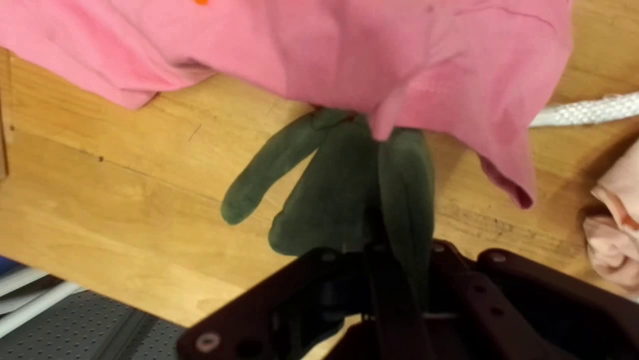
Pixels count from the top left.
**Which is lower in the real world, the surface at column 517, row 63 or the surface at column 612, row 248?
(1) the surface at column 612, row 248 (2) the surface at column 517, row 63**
1

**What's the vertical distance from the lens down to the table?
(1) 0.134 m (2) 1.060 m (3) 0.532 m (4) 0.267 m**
4

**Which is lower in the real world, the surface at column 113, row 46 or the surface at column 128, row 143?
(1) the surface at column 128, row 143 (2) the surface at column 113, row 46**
1

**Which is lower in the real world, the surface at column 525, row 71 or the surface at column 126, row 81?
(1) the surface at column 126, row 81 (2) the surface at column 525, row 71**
1

